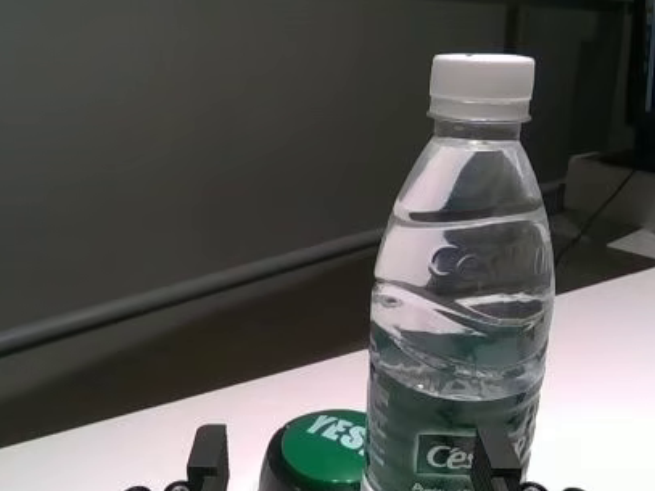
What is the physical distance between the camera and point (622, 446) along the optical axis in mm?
368

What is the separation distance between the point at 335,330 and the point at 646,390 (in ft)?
2.327

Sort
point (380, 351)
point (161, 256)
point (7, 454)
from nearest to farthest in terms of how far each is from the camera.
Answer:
point (380, 351) → point (7, 454) → point (161, 256)

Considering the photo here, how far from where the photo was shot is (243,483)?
0.330 metres

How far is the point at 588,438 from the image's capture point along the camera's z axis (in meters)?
0.377

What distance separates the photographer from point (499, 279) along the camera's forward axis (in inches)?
7.55

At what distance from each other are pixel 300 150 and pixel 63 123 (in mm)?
345

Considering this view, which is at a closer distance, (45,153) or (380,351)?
(380,351)

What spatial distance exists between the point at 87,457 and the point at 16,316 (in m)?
0.458

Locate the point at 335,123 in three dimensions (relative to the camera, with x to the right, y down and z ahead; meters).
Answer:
(0.012, -0.186, 0.974)

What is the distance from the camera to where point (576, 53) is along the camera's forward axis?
122.9 cm

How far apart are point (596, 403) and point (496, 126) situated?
293 millimetres

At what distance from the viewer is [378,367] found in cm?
21.6

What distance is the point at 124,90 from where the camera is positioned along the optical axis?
29.64 inches

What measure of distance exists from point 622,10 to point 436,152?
1151 millimetres

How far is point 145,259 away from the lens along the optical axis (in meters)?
0.827

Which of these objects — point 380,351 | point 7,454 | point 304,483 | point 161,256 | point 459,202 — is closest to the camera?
point 459,202

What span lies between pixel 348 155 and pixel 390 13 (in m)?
0.224

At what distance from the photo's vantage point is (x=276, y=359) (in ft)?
3.387

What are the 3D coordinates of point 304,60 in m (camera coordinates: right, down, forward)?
(-0.032, -0.262, 0.907)

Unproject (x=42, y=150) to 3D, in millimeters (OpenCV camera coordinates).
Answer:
(-322, -107, 710)

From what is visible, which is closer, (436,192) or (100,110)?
(436,192)
